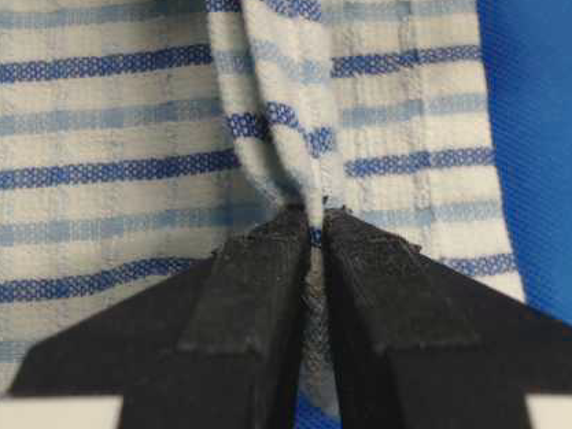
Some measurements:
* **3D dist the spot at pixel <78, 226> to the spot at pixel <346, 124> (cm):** 5.9
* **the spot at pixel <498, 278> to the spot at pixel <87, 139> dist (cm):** 9.1
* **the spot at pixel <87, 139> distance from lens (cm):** 18.2
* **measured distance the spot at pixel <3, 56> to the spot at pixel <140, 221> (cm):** 4.6
